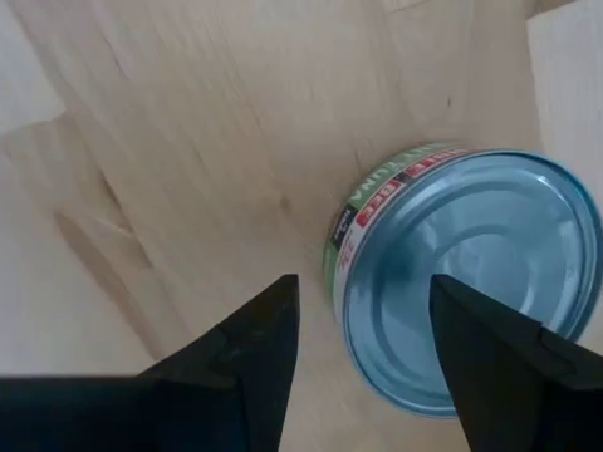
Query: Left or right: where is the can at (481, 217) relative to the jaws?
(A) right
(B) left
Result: A
